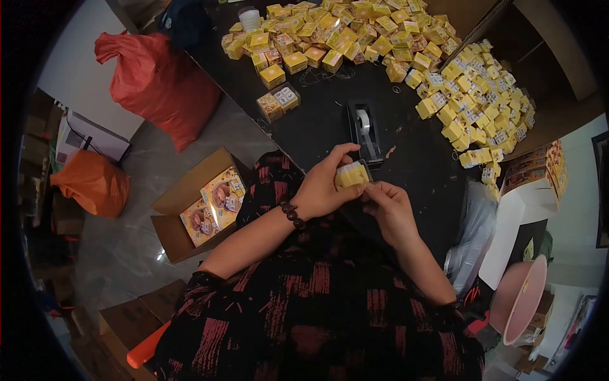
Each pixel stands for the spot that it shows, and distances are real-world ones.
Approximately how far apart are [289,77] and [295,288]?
476 mm

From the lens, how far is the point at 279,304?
18.7 centimetres

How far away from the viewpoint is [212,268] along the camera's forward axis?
27.7 cm

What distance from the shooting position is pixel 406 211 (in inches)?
11.40

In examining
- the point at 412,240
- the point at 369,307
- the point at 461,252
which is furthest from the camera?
the point at 461,252

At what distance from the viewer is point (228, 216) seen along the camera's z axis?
679mm

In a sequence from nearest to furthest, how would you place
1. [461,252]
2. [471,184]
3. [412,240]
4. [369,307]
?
[369,307] < [412,240] < [461,252] < [471,184]

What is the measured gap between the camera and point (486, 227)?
38.2cm

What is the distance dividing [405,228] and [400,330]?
0.517 ft

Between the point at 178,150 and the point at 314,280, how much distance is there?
123.0 cm

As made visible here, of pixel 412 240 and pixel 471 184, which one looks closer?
pixel 412 240

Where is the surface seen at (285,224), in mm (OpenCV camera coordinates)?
(-53, 57, 318)

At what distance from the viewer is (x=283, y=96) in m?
0.397

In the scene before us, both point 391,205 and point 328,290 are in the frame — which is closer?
point 328,290

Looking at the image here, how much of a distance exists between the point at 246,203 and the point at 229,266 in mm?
201

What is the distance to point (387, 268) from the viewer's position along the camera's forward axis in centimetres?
26.8

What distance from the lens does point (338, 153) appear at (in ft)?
1.010

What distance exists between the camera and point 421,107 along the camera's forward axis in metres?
0.437

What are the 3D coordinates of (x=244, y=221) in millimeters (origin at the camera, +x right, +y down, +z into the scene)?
(-176, 75, 440)

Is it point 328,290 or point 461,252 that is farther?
point 461,252

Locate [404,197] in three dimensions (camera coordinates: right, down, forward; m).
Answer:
(0.143, 0.014, 0.302)

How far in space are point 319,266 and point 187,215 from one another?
796 mm

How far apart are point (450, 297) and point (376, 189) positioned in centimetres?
26.5
